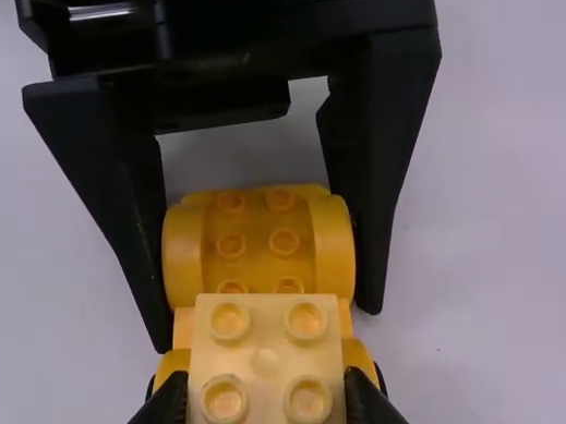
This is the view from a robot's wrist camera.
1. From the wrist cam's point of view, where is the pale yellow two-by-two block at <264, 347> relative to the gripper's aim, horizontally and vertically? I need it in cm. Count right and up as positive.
0.0, 1.1
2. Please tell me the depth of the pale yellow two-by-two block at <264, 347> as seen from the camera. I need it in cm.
9.2
